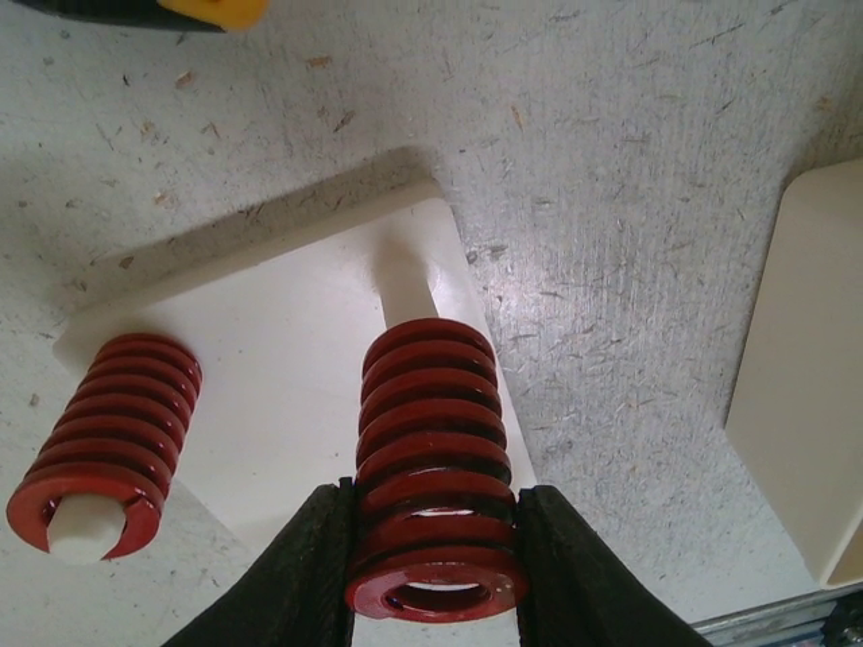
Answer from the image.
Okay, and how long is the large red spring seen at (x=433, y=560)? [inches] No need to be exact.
2in

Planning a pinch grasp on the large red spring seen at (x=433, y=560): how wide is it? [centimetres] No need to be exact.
3cm

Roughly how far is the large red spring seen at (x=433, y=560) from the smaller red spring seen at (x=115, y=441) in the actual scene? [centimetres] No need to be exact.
8cm

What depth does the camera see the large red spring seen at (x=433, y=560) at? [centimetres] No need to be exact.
8cm

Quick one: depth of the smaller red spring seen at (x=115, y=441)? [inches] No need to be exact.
5in

